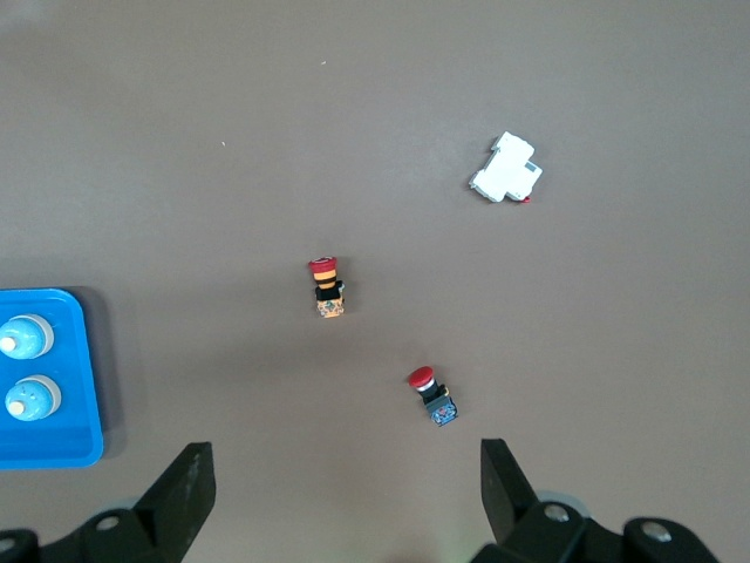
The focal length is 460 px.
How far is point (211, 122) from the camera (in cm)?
59.5
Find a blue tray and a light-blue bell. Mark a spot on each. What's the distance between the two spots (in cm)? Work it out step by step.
Blue tray: pixel (66, 439), depth ~ 67.5 cm
Light-blue bell: pixel (27, 337), depth ~ 61.7 cm
Gap across the image ~ 16.1 cm
Depth gap = 67.5 - 61.7 = 5.8 cm
Distance = sqrt(gap across the image**2 + depth gap**2) = sqrt(16.1**2 + 5.8**2) = 17.1 cm
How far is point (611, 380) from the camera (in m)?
0.639
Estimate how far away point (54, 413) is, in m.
0.672
